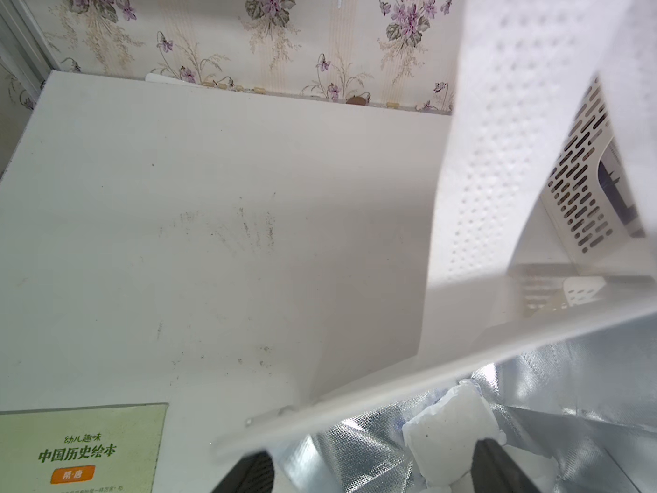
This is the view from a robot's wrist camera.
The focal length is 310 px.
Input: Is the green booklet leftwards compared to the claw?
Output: yes
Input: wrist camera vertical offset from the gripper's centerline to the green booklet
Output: 17 cm down
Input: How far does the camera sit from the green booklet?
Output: approximately 26 cm
